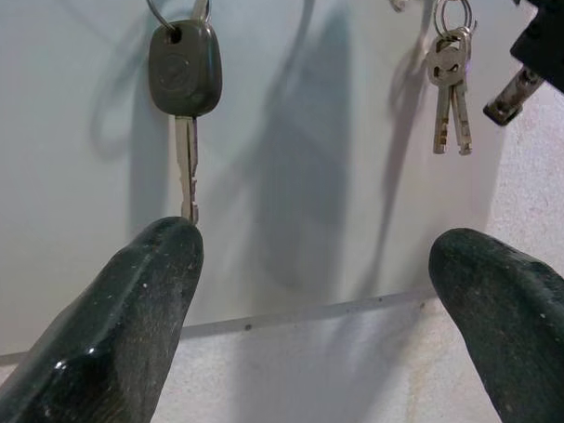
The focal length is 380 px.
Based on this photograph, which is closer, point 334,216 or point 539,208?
point 334,216

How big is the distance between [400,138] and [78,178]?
146 mm

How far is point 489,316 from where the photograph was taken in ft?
0.253

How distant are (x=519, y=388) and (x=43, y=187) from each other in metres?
0.159

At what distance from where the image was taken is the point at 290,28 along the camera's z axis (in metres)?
0.156

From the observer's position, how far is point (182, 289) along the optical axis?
0.089 meters

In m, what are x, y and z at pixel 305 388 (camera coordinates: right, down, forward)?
(0.014, 0.105, 0.224)

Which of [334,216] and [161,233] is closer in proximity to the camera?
[161,233]

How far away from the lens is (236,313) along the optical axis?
0.190 metres

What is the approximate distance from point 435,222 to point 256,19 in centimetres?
14.2

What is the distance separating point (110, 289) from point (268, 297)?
0.133 metres

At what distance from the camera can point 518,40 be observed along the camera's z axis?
4.68 inches

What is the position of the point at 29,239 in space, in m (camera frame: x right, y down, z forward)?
(-0.098, 0.011, 0.147)

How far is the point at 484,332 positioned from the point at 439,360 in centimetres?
20.3

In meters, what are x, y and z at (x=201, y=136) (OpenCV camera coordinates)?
(-0.034, -0.031, 0.158)

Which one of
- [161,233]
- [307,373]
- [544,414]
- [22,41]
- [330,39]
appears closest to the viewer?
[544,414]

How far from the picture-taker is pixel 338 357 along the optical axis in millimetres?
224

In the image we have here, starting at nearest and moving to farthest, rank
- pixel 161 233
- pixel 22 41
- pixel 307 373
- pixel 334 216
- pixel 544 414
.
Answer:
pixel 544 414, pixel 161 233, pixel 22 41, pixel 334 216, pixel 307 373

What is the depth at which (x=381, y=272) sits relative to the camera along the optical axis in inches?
8.33

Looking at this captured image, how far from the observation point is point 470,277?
8.4cm

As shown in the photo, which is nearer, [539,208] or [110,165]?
[110,165]

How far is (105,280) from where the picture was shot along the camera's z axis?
0.222 feet

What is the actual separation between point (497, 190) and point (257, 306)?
15.6cm
